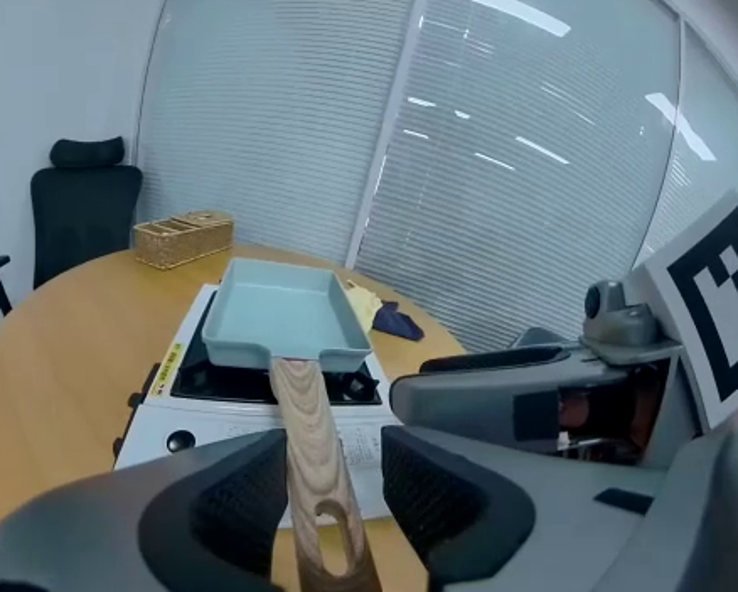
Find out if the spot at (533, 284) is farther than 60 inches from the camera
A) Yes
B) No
B
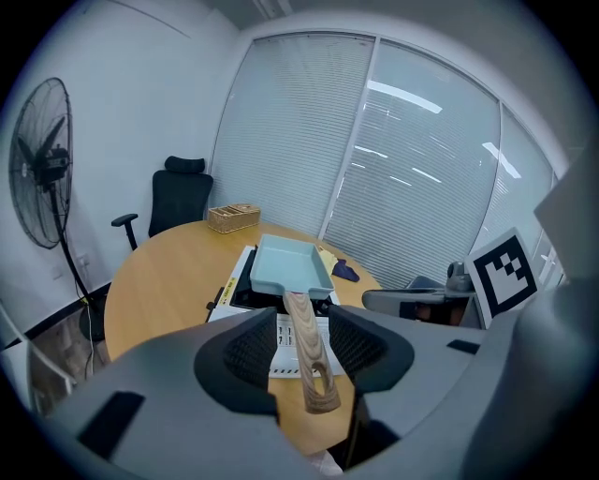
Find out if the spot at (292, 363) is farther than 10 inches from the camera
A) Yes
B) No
B
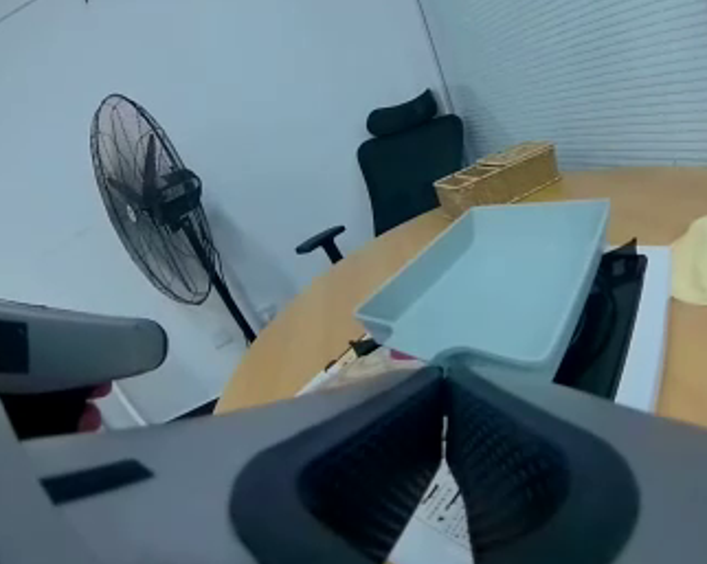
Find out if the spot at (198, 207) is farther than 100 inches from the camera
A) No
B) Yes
A
